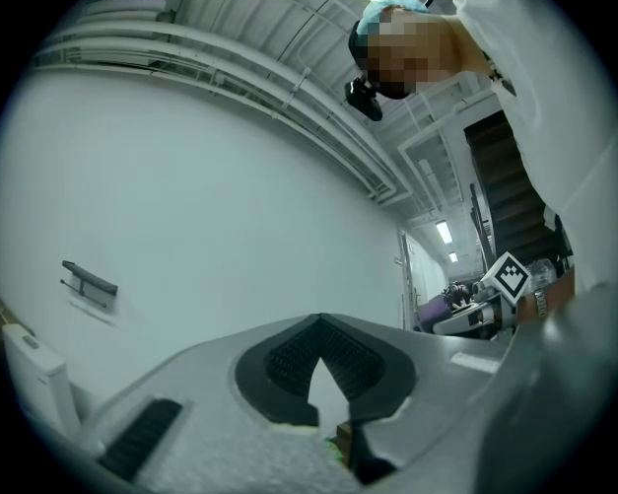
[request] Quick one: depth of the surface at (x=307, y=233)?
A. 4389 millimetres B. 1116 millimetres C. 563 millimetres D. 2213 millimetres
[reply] B. 1116 millimetres
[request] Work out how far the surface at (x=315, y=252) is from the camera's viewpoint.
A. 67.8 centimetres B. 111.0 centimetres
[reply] B. 111.0 centimetres
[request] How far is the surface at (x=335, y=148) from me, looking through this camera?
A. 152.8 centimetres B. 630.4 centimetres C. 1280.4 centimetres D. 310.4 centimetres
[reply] A. 152.8 centimetres
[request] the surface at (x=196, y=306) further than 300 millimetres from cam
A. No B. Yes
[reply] B. Yes
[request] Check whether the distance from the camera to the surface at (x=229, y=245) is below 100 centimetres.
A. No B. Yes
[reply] B. Yes
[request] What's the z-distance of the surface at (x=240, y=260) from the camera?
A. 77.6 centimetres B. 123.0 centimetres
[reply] A. 77.6 centimetres
